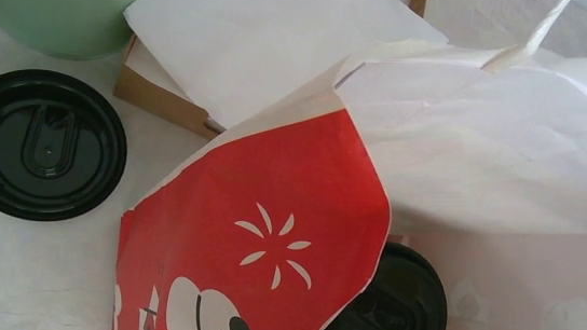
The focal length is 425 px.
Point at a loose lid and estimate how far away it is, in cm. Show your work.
Pixel: (42, 144)
Endpoints: (46, 70), (46, 220)
Apparent size = 220 - 70 = 150 px
Real size ~ 9.0 cm
Distance = focal length * real size / apparent size = 425 * 9.0 / 150 = 25.5 cm
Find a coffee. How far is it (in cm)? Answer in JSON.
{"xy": [391, 310], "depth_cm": 24.3}
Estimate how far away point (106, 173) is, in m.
0.273
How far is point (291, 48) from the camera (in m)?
0.327
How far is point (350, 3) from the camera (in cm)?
35.8
